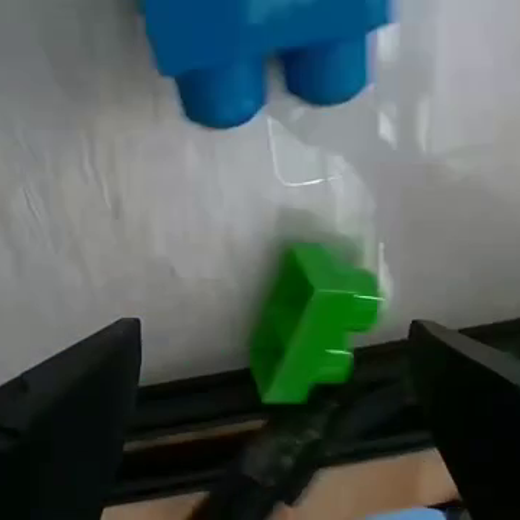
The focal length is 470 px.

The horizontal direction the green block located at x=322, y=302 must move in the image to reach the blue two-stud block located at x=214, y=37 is left.
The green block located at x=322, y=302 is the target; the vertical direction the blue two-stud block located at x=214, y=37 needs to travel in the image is down.
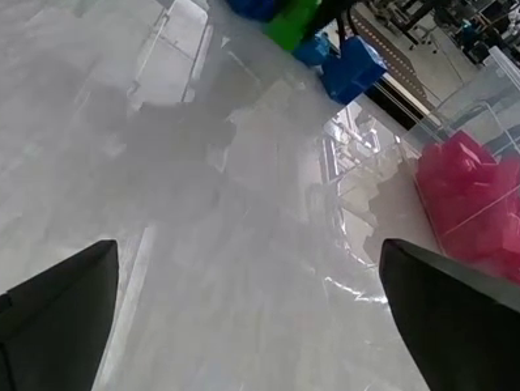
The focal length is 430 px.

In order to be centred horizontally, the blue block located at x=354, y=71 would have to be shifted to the left.
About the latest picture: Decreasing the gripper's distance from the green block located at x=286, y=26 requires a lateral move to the right.
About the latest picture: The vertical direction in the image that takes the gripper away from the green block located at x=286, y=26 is down.
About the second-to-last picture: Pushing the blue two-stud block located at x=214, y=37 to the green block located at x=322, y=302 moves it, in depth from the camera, farther
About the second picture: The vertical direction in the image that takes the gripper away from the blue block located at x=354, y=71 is down.
